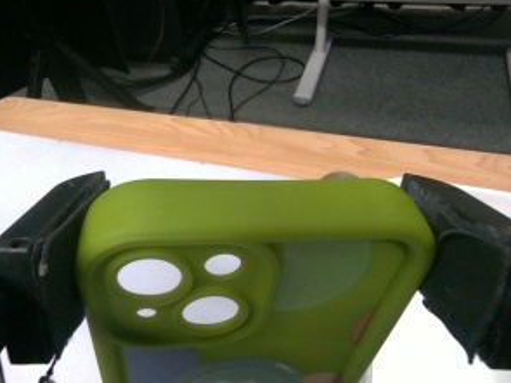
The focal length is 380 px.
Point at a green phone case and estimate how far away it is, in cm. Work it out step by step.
Position in the image: (250, 278)
Edge pixels: (78, 280), (421, 280)
Span in the image = 421 - 78 = 343 px
Physical span ~ 7.1 cm
Depth = focal length * physical span / span in the image = 380 * 7.1 / 343 = 7.9 cm
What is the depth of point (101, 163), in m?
0.446
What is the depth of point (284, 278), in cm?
7.9
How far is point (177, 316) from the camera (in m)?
0.081
